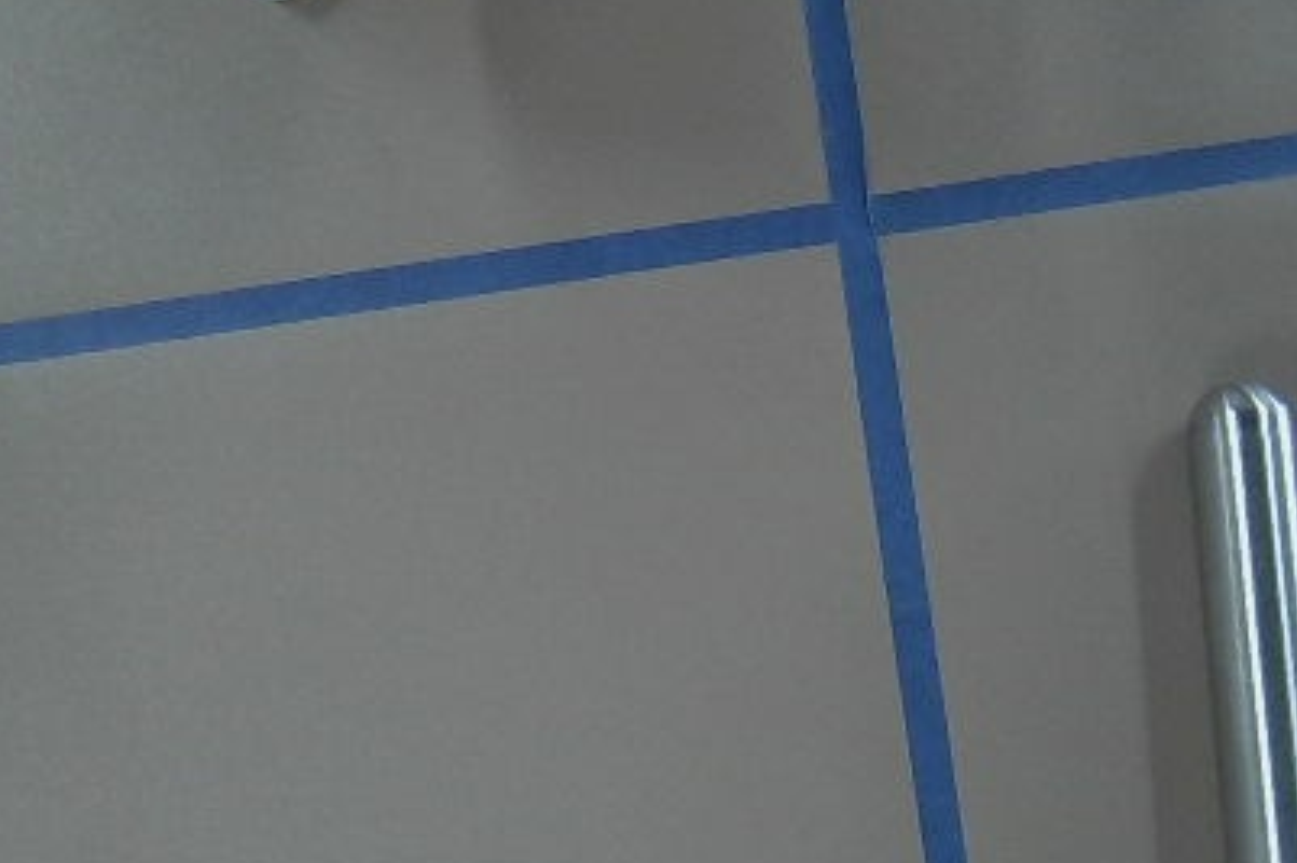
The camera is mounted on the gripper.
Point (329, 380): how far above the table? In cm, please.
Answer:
0.0
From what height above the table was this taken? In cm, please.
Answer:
35.9
